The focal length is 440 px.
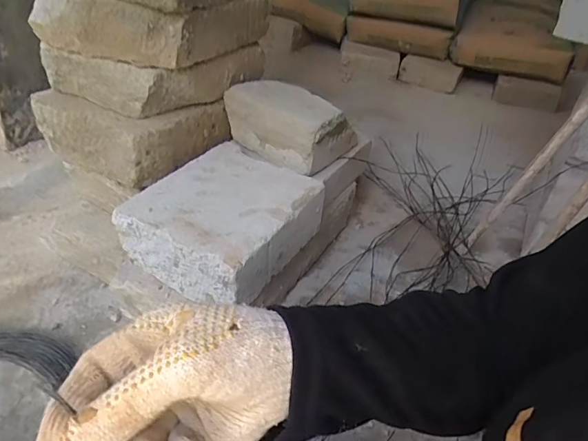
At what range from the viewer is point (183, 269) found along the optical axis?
587 millimetres

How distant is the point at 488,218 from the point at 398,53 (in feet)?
2.66

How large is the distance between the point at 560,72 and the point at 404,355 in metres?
1.25

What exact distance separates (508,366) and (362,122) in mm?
1041

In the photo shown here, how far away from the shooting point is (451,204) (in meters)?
0.90

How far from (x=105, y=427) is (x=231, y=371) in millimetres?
60

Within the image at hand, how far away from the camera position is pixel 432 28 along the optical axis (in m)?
1.26

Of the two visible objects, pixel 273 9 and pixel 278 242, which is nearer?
pixel 278 242

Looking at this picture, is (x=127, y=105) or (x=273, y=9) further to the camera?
(x=273, y=9)

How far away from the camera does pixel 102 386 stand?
0.23m

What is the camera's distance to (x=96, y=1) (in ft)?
1.94

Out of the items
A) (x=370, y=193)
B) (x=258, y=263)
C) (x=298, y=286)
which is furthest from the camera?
(x=370, y=193)

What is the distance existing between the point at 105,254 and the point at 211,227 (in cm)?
23.3

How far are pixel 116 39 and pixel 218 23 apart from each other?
0.16 meters

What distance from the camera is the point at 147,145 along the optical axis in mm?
656

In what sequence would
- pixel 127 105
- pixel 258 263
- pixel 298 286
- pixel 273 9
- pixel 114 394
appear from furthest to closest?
pixel 273 9 → pixel 298 286 → pixel 127 105 → pixel 258 263 → pixel 114 394

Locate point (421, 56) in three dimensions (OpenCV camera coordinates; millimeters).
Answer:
(397, -510, 1325)

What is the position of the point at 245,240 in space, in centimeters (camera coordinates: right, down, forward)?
(-6.2, 2.6, 56.7)

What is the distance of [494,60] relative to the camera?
1.19 meters

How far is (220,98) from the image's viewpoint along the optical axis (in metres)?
0.75

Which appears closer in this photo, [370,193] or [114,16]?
[114,16]

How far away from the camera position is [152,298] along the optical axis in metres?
0.62

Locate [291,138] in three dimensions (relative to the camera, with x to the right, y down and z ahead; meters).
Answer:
(-0.003, -0.130, 0.694)
